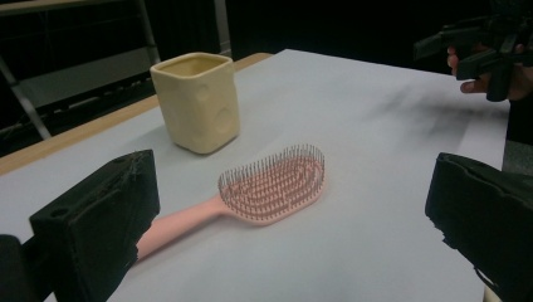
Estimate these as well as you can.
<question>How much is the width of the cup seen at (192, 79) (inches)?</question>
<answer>3.8 inches.</answer>
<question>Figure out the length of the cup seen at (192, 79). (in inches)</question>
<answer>5.4 inches.</answer>
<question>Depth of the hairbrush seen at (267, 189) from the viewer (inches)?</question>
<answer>11.5 inches.</answer>
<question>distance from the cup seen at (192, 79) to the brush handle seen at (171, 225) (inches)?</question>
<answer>6.1 inches.</answer>
